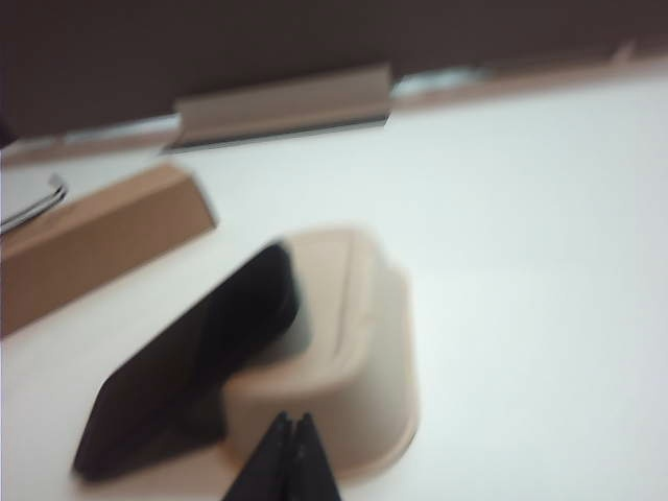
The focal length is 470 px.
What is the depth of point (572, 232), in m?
0.355
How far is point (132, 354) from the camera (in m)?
0.349
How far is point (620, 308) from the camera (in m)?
0.282
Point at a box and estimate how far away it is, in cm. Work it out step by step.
Position in the image: (75, 247)
Endpoints: (70, 203), (110, 280)
Span in the image = sqrt((110 - 70)^2 + (280 - 203)^2) = 87 px
True span ≈ 8.1 cm
Depth = focal length * true span / span in the image = 470 * 8.1 / 87 = 43.8 cm
